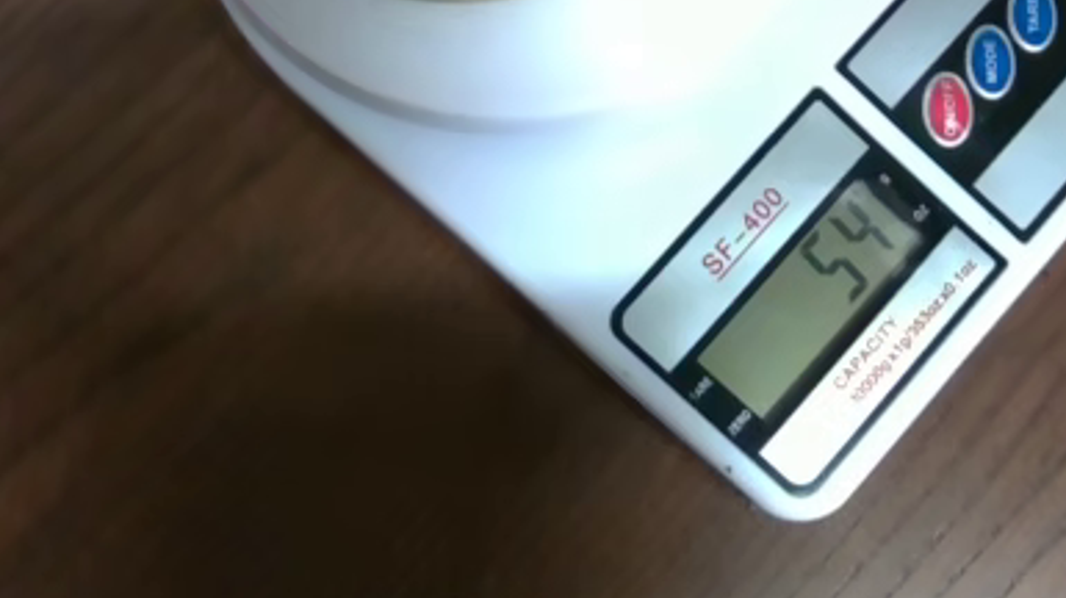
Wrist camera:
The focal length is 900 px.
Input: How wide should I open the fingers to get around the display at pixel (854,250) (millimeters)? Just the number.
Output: 19
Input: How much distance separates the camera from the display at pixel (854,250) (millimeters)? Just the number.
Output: 187
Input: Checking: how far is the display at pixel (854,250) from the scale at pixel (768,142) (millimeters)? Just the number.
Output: 29
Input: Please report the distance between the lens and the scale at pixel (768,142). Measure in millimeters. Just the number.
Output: 187
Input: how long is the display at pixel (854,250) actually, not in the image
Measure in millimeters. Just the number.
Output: 52
